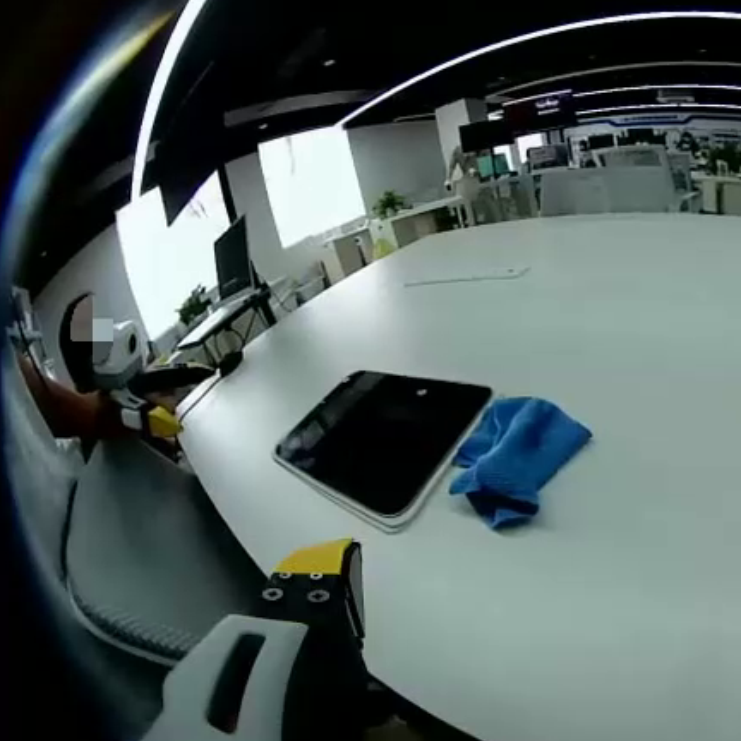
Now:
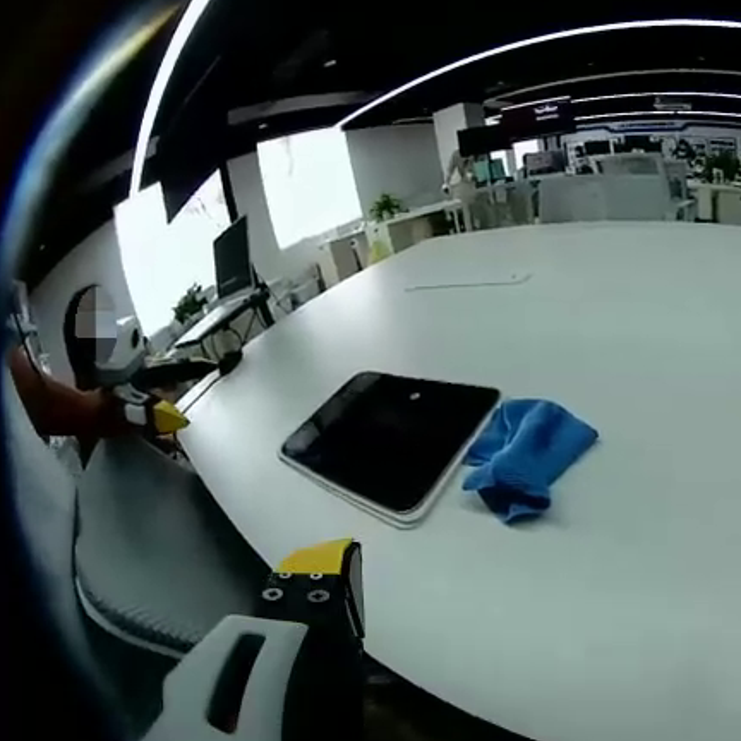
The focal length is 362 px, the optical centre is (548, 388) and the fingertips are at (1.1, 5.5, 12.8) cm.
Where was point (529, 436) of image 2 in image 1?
[518, 437]
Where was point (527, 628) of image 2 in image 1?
[514, 638]
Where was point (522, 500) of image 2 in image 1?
[508, 504]
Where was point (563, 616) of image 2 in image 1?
[551, 626]
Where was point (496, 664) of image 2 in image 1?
[483, 675]
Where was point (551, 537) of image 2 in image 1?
[543, 540]
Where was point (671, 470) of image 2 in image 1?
[668, 470]
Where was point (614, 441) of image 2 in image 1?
[608, 439]
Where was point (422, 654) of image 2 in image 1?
[416, 660]
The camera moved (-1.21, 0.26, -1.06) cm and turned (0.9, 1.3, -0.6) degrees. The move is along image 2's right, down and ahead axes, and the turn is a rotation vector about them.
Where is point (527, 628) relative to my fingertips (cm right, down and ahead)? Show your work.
Match in image 1: (514, 638)
Lens distortion: too large to triangulate
Estimated depth ≈ 16.6 cm
Right of the camera ≈ -1.1 cm
Down from the camera ≈ 13.2 cm
Offset = (right, down, depth) − fingertips = (-1.1, 13.2, 16.6) − (1.1, 5.5, 12.8) = (-2.2, 7.7, 3.8) cm
Between the fingers? no
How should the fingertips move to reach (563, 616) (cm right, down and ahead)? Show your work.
Match in image 1: (551, 626)
Lens distortion: too large to triangulate
Estimated depth ≈ 17.0 cm
Right of the camera ≈ 0.8 cm
Down from the camera ≈ 12.6 cm
Offset = (right, down, depth) − fingertips = (0.8, 12.6, 17.0) − (1.1, 5.5, 12.8) = (-0.3, 7.1, 4.2) cm
Between the fingers? no
